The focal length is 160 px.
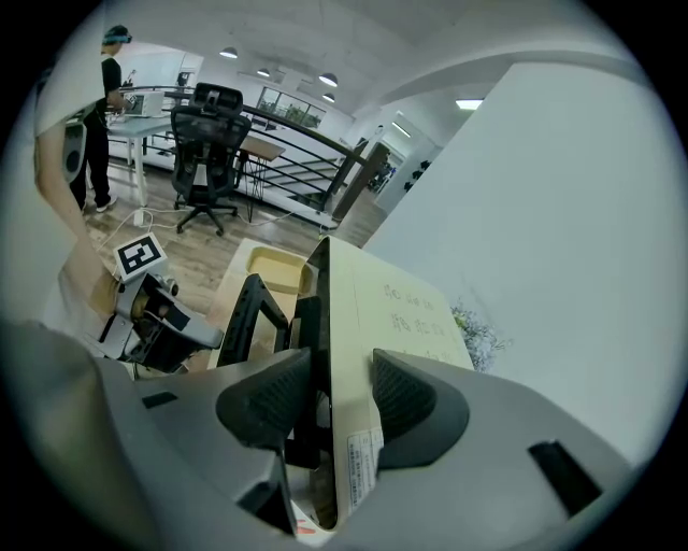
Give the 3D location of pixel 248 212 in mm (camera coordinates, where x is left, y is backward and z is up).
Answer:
(1065, -1608, 663)

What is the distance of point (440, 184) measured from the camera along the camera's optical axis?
616mm

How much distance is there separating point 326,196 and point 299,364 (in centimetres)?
242.1

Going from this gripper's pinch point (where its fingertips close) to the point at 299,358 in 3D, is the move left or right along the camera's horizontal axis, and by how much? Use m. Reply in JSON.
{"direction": "left", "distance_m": 0.021}

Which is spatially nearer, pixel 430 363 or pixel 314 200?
pixel 430 363

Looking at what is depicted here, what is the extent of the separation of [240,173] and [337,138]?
3.309m

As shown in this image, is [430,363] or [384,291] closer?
[430,363]

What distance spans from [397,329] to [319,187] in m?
2.445

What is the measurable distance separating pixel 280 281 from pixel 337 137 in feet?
15.281

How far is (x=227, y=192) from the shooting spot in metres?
1.075

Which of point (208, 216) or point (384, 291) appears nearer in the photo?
point (384, 291)

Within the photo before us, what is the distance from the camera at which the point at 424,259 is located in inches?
23.63

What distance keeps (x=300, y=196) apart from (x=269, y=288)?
2097 millimetres

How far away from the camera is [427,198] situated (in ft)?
2.203

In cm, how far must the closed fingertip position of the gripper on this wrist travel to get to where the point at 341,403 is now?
3.9

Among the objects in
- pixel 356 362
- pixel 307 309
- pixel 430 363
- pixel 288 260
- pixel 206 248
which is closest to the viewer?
pixel 430 363

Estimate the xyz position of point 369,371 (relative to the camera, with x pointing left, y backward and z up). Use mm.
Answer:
(-19, -110, -75)

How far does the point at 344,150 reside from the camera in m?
1.547

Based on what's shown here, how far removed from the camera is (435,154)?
3.190 metres

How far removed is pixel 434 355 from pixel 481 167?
702mm

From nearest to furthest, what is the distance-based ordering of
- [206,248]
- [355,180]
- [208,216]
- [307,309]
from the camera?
[307,309] → [206,248] → [208,216] → [355,180]

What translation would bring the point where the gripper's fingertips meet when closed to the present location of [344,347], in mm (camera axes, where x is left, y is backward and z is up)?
(-8, -8, -3)

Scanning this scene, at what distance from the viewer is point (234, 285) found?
1.177 ft

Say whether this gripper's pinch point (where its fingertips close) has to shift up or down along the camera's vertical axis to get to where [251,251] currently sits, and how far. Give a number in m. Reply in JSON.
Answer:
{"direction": "up", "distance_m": 0.108}

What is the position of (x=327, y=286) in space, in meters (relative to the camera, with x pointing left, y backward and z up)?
(0.014, -0.138, -0.013)

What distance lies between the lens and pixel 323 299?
135mm

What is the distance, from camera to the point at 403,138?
3314 mm
